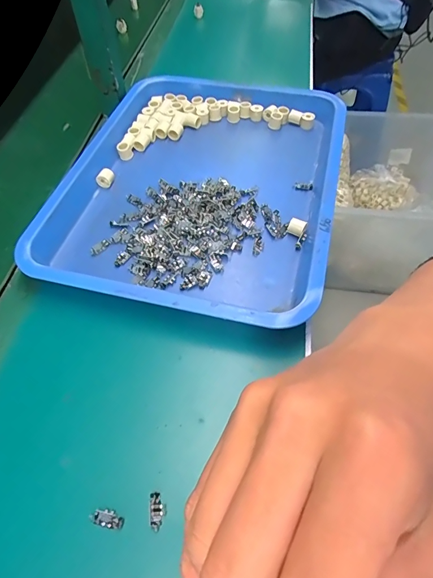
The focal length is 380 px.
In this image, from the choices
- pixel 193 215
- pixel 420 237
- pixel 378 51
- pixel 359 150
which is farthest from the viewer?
pixel 359 150

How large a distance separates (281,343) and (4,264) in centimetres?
34.9

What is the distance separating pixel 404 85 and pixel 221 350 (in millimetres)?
2374

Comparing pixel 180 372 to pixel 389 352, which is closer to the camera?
pixel 389 352

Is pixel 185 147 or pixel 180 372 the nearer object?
pixel 180 372

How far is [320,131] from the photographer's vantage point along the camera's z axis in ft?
1.936

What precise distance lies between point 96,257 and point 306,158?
13.47 inches

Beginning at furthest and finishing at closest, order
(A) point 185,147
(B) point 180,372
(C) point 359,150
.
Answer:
(C) point 359,150 → (A) point 185,147 → (B) point 180,372

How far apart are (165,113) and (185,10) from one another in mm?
473

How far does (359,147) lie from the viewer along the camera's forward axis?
4.576ft

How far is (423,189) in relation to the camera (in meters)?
1.398

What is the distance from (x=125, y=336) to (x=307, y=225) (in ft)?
0.826

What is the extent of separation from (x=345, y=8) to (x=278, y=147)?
36.67 inches

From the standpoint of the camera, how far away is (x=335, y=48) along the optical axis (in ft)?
4.123

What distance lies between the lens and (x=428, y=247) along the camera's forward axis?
42.13 inches

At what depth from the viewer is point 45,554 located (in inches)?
11.51

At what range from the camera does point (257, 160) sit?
586 millimetres

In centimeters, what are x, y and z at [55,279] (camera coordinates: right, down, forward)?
(-17.1, -1.0, 40.6)

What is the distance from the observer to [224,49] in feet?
3.070

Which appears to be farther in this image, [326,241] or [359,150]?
[359,150]

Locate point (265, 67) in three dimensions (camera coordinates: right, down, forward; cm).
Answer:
(12.2, -54.6, 94.1)

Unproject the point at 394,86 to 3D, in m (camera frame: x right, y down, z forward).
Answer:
(1.023, -1.160, 2.196)

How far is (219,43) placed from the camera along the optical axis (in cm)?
92.9
